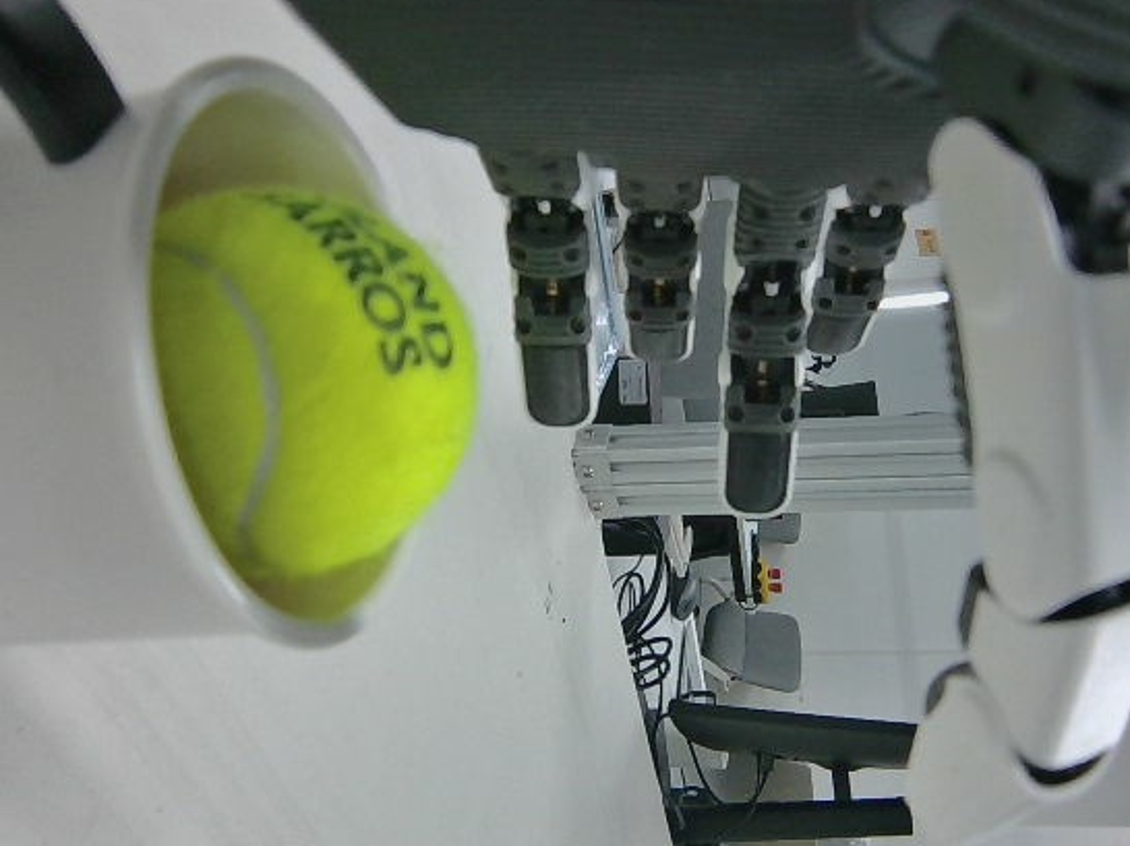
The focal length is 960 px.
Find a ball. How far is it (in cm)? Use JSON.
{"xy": [311, 334], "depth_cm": 14.7}
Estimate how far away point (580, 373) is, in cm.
19.0
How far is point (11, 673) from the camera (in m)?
0.20
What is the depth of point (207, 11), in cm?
27.8
